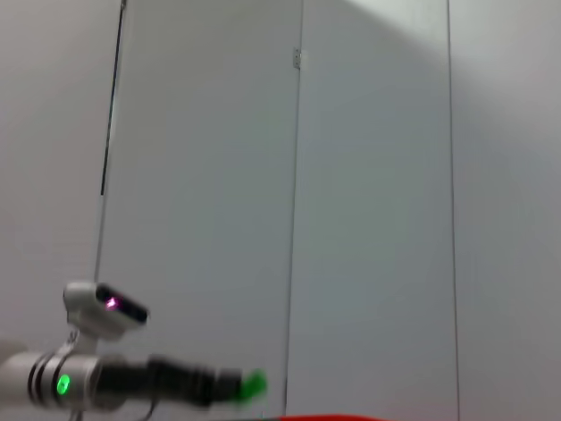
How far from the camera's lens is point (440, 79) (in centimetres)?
83.5

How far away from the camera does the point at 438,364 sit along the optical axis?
0.726 metres

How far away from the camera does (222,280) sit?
0.953m

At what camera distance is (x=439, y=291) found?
2.452 feet

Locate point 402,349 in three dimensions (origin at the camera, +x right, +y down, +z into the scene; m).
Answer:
(0.175, 0.201, 0.779)

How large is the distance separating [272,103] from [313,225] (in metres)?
0.255

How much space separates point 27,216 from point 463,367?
657 mm

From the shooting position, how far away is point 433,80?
84.6 centimetres

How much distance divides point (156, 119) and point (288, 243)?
0.330 meters

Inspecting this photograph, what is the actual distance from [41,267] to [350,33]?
67.4 cm

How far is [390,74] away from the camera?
36.19 inches

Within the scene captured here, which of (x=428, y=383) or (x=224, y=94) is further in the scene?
(x=224, y=94)

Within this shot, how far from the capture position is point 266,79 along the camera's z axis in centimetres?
105.6

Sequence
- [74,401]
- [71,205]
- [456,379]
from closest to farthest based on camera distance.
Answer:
1. [74,401]
2. [456,379]
3. [71,205]

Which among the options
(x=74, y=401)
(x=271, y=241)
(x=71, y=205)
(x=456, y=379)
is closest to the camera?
(x=74, y=401)

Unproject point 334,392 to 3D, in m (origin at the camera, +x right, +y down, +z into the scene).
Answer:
(0.088, 0.295, 0.879)

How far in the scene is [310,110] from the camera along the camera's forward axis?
1075 mm

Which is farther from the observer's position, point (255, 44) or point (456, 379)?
point (255, 44)

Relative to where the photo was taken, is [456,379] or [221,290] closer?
[456,379]

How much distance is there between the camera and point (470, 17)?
2.688ft

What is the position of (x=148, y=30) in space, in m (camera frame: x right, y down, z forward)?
(-0.231, -0.315, 0.961)

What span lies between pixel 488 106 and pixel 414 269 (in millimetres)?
251

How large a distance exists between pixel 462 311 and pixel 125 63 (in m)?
0.669
